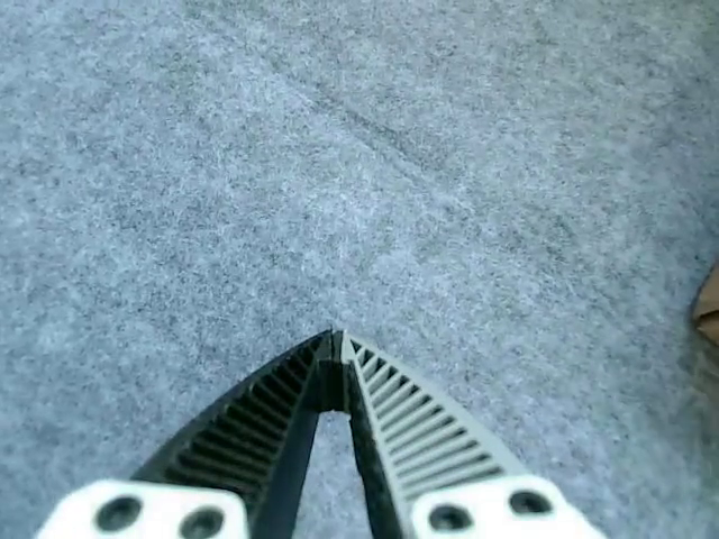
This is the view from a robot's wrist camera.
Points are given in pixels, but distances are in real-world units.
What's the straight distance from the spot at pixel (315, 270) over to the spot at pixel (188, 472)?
80 mm
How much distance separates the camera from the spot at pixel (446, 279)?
158 mm
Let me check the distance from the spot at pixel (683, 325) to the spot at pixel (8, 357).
202 mm
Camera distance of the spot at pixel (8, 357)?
134 mm
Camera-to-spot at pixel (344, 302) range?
151 mm
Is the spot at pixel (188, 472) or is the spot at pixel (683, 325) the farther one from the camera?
the spot at pixel (683, 325)
